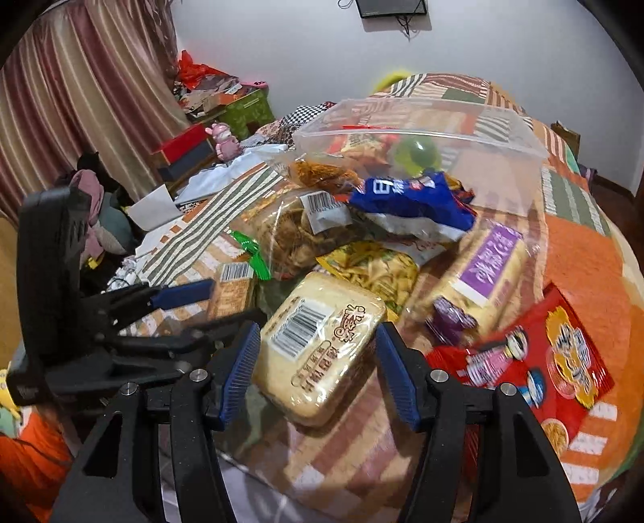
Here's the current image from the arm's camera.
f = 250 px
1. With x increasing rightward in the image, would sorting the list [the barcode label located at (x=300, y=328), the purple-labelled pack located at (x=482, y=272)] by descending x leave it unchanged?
no
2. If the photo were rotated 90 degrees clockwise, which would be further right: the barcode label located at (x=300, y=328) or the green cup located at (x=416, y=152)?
the green cup
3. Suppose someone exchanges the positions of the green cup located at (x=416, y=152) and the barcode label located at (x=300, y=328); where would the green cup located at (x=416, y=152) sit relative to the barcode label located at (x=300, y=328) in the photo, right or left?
left
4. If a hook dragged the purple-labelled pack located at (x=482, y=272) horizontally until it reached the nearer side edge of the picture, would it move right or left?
right
